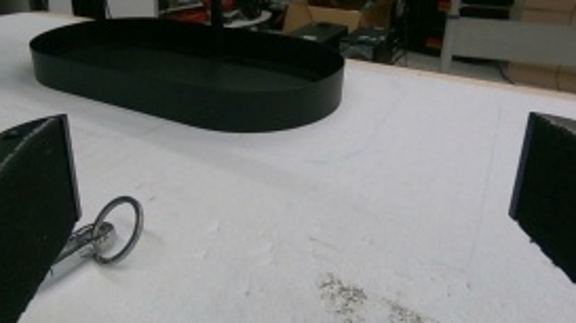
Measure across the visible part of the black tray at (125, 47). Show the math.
Actual size ≈ 25.5 cm
Edge pixels: (33, 53), (340, 95)
Size in pixels = sqrt((340 - 33)^2 + (95 - 53)^2) = 310 px
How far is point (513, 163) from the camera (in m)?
0.271
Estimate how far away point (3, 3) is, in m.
2.289
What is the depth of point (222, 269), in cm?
19.0
